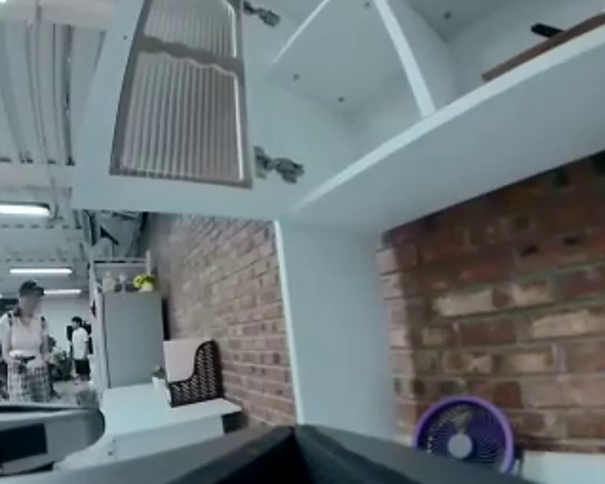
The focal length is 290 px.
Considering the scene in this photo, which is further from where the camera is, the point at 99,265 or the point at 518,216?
the point at 99,265

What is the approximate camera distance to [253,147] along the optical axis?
479mm

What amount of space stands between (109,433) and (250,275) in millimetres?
870

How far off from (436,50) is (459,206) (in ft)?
0.933

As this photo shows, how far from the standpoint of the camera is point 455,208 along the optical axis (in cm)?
53.4

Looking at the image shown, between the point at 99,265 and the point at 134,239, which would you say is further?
the point at 134,239

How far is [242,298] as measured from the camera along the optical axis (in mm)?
1220

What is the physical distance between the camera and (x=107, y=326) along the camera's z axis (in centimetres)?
199.6

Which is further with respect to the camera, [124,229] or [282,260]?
[124,229]

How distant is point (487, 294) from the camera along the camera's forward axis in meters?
0.468

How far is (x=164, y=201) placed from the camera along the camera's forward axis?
0.367m

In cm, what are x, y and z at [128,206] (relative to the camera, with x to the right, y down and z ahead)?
(-22.3, -5.0, 33.8)

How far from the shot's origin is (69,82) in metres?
1.682

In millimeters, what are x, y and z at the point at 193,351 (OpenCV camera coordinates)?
(-557, 548, 1331)

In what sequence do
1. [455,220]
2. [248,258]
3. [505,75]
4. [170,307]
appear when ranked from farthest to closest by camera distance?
[170,307]
[248,258]
[455,220]
[505,75]

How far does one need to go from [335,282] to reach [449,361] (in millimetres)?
284

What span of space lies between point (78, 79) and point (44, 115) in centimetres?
53.2

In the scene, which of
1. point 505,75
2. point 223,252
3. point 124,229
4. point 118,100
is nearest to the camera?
point 505,75

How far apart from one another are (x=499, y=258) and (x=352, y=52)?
470 millimetres

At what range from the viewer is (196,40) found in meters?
0.485

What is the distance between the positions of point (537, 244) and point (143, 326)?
2567 mm

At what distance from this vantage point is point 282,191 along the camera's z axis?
19.21 inches

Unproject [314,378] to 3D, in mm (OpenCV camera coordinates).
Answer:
(20, 214, 420)
